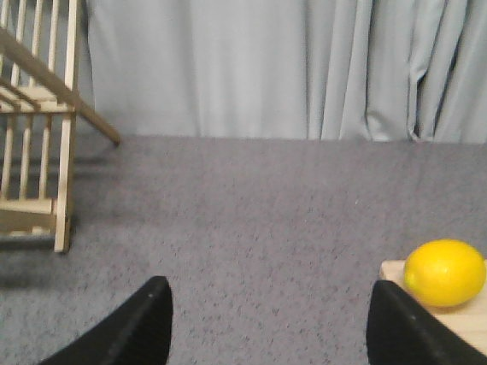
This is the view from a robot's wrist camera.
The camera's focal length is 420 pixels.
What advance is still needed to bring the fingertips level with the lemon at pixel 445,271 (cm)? roughly 25.4 centimetres
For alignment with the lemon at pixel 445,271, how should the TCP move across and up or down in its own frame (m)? right 0.169 metres and down 0.146 metres
